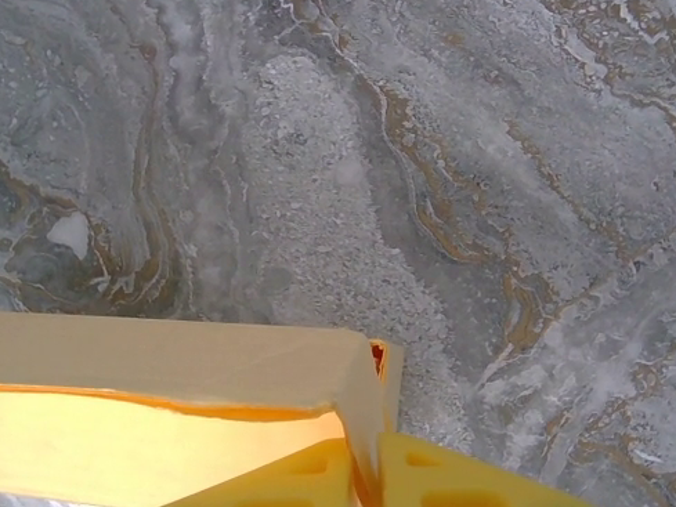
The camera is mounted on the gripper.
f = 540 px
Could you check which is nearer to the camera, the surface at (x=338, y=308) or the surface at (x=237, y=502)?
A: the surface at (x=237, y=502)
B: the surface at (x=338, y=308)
A
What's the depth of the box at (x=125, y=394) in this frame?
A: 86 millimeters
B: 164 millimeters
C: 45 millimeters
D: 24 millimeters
A
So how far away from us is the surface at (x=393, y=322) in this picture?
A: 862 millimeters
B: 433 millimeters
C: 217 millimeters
C
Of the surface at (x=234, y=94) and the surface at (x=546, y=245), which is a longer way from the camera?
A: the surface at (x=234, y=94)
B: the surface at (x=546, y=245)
A
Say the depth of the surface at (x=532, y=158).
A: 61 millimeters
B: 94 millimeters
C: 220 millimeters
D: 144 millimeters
C
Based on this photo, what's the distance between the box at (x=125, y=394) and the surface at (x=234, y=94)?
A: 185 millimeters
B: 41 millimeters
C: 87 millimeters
A
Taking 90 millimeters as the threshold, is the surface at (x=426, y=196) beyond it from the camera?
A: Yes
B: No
A
